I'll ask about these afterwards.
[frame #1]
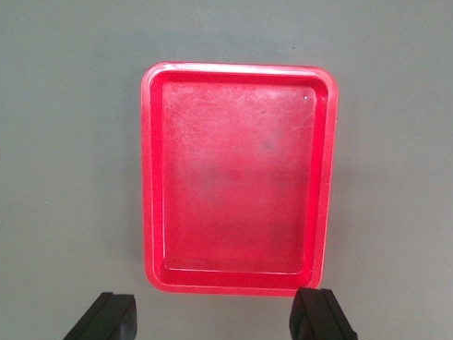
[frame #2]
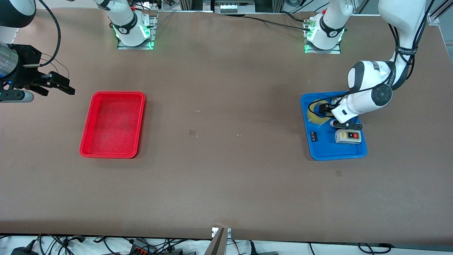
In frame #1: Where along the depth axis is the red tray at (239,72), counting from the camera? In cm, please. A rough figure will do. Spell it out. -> forty-eight centimetres
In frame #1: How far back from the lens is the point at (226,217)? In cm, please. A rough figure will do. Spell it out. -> fifty-four centimetres
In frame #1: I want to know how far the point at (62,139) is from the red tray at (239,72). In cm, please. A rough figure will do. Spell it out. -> twenty-eight centimetres
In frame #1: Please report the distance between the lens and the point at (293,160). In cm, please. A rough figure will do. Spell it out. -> fifty-two centimetres
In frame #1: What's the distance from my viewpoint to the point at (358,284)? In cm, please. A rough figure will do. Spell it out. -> fifty-five centimetres
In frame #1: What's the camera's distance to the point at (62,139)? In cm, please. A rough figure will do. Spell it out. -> fifty-three centimetres
